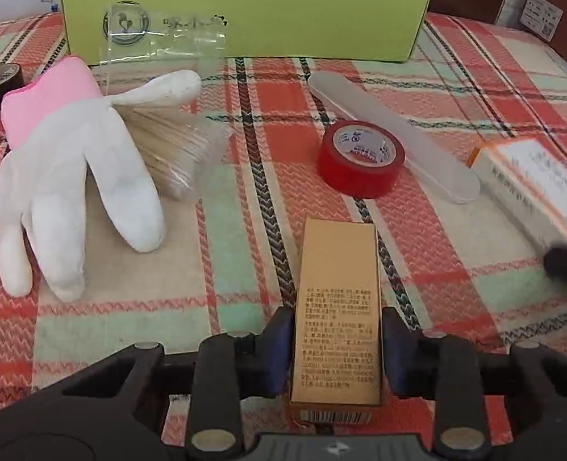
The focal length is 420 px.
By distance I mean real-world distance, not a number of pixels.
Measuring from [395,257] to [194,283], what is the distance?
0.096 metres

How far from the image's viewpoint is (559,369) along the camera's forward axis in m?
0.077

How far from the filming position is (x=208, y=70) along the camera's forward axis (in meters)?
0.286

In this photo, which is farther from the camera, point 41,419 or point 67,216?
point 67,216

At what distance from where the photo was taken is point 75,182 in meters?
0.173

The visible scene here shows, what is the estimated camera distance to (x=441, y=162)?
0.812ft

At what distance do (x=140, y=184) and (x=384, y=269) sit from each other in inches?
4.73

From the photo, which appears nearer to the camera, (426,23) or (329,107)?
(329,107)

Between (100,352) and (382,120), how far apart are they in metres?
0.212

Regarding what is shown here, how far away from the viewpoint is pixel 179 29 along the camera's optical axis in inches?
10.82

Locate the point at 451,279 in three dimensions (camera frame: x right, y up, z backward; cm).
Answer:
(8.3, -2.5, -19.6)

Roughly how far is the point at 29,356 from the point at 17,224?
63 mm

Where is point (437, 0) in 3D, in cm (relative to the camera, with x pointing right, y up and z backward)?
(18.6, 28.8, -44.5)

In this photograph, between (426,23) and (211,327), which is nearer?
(211,327)

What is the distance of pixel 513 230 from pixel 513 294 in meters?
0.050

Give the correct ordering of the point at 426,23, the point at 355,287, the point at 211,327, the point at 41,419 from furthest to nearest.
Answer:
the point at 426,23
the point at 211,327
the point at 355,287
the point at 41,419

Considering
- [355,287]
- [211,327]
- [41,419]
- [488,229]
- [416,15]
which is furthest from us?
[416,15]

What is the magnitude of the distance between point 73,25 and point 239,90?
0.135 metres

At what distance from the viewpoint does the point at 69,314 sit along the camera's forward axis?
163 millimetres

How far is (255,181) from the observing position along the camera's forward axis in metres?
0.222

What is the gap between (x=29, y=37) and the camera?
30.7cm

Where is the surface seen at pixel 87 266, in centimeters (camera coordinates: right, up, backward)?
(-9.0, -1.7, -17.9)

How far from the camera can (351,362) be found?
12.8cm
